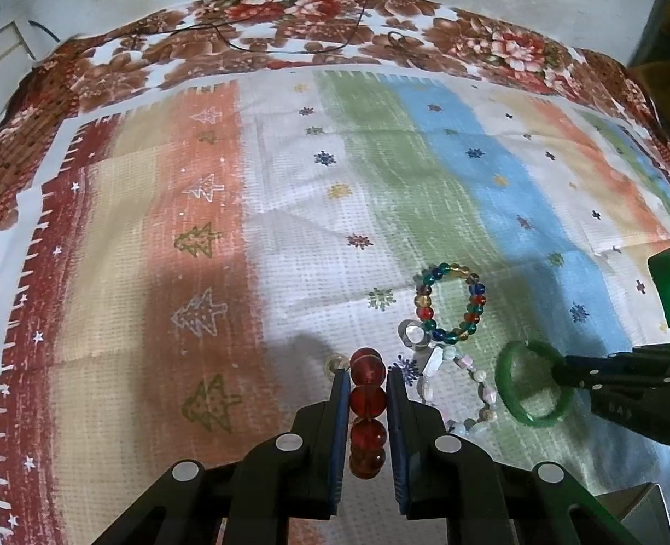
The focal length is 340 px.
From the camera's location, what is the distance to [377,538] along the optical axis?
149mm

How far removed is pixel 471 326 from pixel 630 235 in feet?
1.115

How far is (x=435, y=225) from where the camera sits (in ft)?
0.987

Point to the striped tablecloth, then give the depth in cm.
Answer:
(143,276), 24.3 cm

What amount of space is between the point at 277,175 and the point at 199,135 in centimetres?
13.0

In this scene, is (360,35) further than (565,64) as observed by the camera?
No

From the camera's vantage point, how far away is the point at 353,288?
9.96 inches

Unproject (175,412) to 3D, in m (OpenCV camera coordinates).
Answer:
(-0.105, 0.087, 0.187)

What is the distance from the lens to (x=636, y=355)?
0.565 feet

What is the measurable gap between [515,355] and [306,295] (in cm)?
16.8

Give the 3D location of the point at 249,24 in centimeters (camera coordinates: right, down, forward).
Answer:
(-19.9, -54.1, 57.2)

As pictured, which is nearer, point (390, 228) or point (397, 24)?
point (390, 228)

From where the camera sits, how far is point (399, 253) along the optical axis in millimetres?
278

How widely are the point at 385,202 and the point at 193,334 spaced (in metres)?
0.204

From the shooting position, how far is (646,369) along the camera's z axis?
0.496 ft

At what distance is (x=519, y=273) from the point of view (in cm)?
27.5

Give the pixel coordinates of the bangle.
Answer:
[534, 386]

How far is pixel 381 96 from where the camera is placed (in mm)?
440

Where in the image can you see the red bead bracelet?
(367,412)

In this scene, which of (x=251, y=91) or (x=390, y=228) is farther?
(x=251, y=91)
